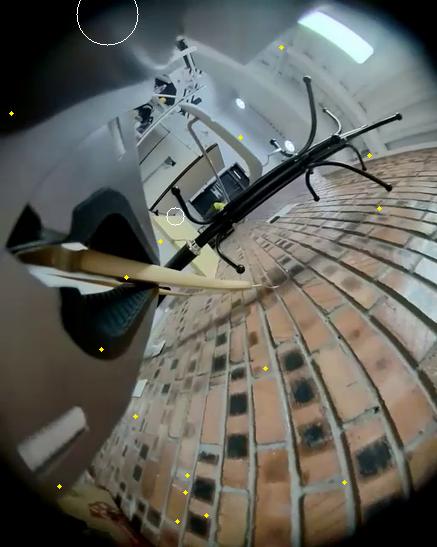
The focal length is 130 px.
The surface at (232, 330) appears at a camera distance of 37.7 centimeters.
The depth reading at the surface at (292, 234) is 59.8 centimeters.
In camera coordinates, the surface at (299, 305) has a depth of 27.4 centimeters.
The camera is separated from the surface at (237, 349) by 30.4 centimeters.
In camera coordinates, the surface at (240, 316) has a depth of 40.4 centimeters.
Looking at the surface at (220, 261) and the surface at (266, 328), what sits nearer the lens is the surface at (266, 328).
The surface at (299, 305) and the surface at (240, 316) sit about 18.9 centimeters from each other.
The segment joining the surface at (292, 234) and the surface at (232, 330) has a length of 54.7 centimeters.
